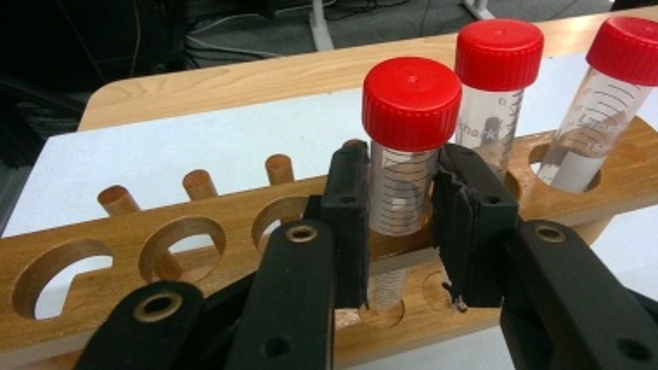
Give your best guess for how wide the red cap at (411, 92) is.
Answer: 1.8 cm
